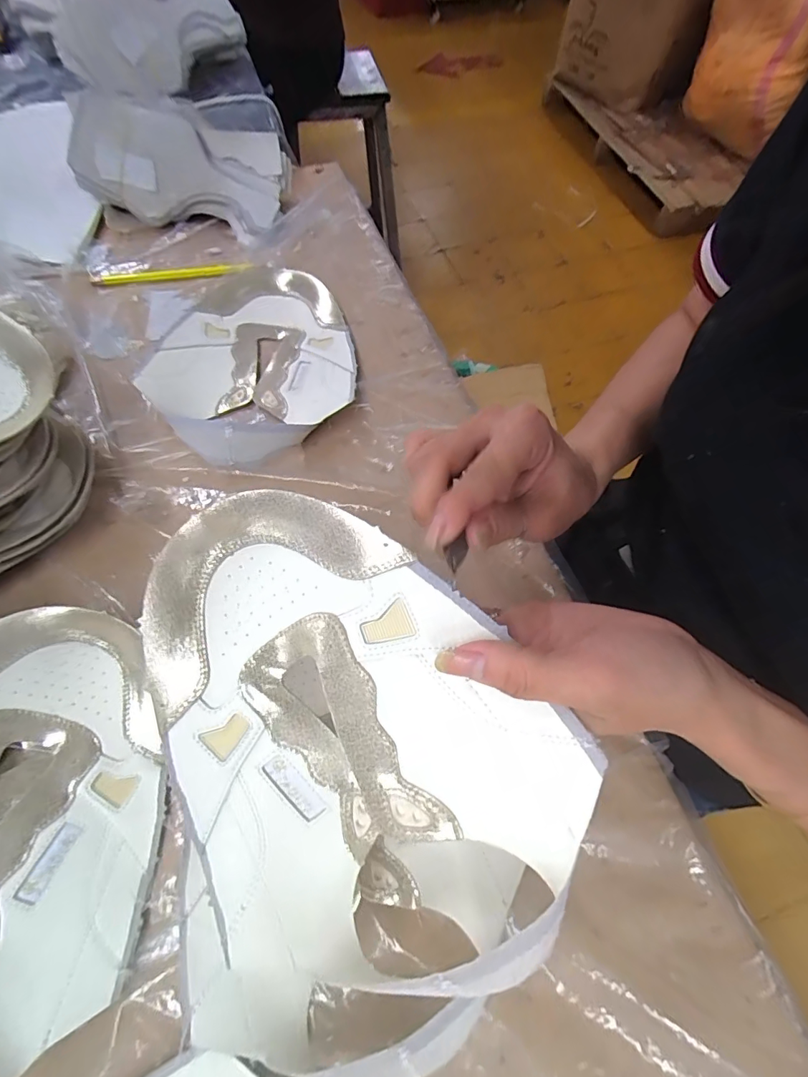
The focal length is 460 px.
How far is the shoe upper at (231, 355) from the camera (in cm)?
40.7
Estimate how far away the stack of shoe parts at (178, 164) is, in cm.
48.2
